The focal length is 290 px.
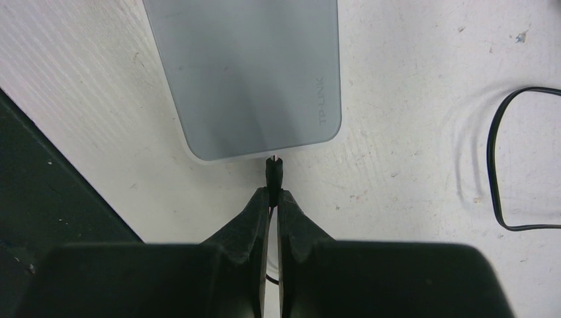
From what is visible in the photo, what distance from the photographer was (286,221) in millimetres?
96

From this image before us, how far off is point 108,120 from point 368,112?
0.124 meters

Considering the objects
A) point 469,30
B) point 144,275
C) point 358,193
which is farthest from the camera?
point 358,193

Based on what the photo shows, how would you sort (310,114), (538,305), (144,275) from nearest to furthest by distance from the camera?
(144,275)
(310,114)
(538,305)

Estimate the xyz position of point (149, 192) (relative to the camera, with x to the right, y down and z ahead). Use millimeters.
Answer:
(-68, 18, 152)

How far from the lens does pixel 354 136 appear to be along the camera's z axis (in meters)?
0.148

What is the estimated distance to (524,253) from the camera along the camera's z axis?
205mm

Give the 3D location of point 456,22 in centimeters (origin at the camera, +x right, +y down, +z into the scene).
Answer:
(7.9, -6.1, 12.6)

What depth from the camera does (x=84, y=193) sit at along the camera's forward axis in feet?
0.489

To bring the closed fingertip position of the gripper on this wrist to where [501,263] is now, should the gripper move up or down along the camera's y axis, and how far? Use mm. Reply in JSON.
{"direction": "down", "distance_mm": 58}

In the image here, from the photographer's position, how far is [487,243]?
0.644ft

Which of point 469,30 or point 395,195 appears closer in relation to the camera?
point 469,30

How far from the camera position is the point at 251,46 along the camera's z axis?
0.095 m

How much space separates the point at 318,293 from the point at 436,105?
142 millimetres

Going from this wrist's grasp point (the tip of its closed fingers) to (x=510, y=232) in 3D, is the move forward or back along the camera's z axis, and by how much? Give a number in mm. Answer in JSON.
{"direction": "forward", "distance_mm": 44}

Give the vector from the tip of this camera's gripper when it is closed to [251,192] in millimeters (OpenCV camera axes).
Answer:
(-12, 0, 9)

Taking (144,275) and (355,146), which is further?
(355,146)

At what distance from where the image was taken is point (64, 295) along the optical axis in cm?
3.0

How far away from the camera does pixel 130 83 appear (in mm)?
126

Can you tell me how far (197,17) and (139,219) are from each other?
11.6cm

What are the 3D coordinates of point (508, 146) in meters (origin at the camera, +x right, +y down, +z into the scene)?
(0.130, -0.007, 0.160)

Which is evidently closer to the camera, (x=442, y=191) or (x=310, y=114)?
(x=310, y=114)

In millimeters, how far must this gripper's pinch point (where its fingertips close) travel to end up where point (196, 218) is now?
49

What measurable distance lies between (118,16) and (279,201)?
0.323 feet

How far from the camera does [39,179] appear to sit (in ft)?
0.468

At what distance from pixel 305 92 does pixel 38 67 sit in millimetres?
113

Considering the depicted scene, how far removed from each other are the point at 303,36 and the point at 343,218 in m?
0.113
